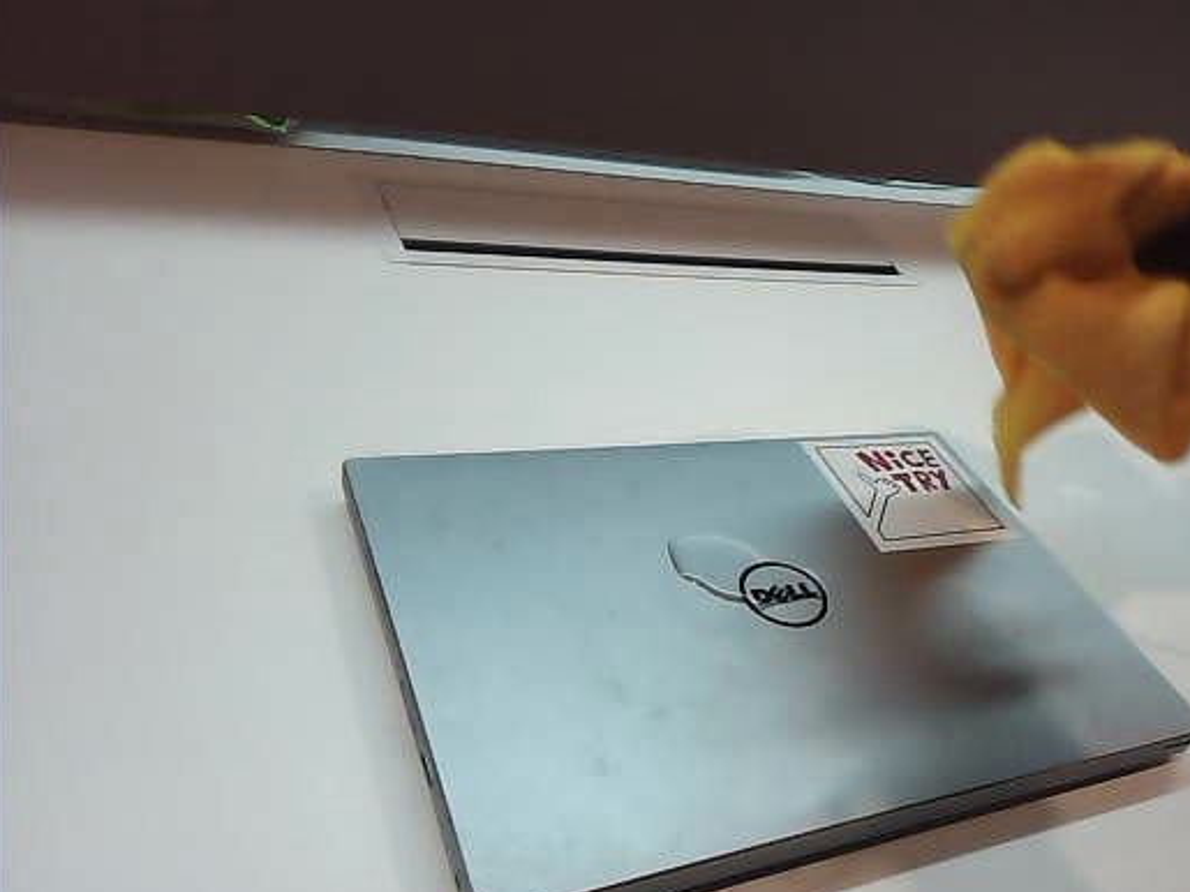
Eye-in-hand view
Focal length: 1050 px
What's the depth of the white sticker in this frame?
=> 21.5 inches.
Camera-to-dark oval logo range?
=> 17.8 inches.
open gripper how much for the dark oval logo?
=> 1.5 inches.
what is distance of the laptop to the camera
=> 16.0 inches.
